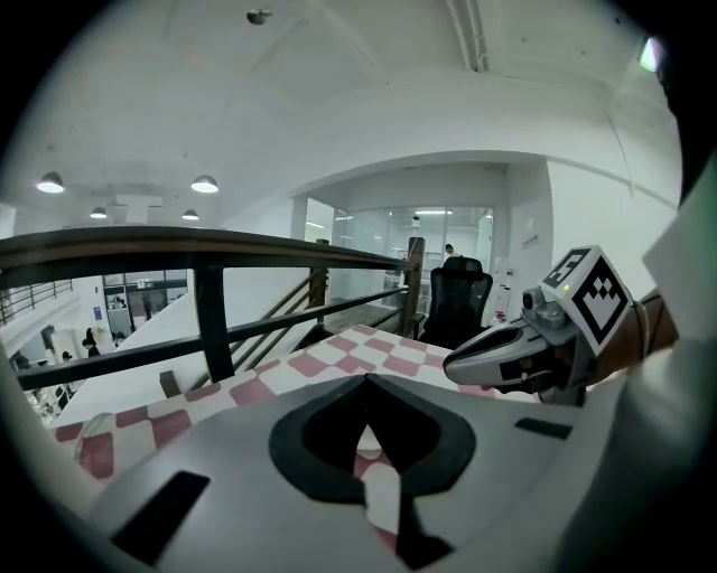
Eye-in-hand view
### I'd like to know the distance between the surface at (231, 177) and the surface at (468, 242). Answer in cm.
roughly 593.2 centimetres

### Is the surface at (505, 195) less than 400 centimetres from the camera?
Yes.

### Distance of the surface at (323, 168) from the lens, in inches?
It's about 80.2 inches away.

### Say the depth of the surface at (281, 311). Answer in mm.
Around 2024 millimetres.

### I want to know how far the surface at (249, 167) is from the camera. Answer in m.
That's 3.059 metres.

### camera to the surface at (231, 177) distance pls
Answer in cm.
About 330.9 centimetres.

